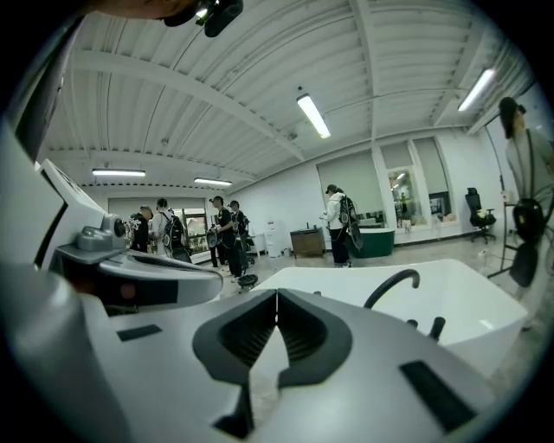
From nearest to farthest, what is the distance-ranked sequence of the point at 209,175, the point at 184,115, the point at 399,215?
the point at 184,115
the point at 399,215
the point at 209,175

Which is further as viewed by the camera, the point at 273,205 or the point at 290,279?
the point at 273,205

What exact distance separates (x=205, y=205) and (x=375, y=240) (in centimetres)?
547.2

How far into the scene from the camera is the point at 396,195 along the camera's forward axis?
253.6 cm

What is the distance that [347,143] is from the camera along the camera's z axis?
2.777m

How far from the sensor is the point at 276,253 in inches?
158.23

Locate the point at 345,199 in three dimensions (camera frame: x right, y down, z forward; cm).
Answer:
(112.9, -40.2, 201.5)

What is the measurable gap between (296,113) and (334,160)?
1.899m

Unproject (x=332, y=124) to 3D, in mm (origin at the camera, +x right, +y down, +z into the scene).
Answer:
(1157, -2091, 2247)

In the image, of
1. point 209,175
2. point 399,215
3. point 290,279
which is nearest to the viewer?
point 290,279

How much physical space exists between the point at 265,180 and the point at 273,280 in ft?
13.204

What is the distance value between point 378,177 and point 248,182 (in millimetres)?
4101

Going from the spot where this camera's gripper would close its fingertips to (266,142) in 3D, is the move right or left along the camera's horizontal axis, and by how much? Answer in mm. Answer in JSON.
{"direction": "left", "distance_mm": 251}

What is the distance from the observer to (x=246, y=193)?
5019 mm

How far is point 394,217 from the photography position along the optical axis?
2.578 meters

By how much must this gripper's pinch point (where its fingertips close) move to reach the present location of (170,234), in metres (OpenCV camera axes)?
(-1.558, 0.111, 1.490)

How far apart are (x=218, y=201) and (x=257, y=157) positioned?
1.725 meters

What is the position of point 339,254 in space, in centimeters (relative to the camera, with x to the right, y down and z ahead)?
(111.5, 56.0, 219.8)

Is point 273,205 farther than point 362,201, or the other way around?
point 273,205

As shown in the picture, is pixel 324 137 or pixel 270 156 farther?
pixel 270 156

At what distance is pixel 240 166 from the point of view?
3637mm

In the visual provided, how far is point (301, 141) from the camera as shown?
2832 mm

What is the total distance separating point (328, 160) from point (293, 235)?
2.360 meters

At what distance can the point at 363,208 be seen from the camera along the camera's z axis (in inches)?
121.30

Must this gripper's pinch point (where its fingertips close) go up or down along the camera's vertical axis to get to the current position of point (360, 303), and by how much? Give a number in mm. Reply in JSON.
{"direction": "down", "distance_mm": 367}

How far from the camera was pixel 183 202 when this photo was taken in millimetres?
4250

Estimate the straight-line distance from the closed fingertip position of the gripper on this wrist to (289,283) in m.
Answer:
0.954
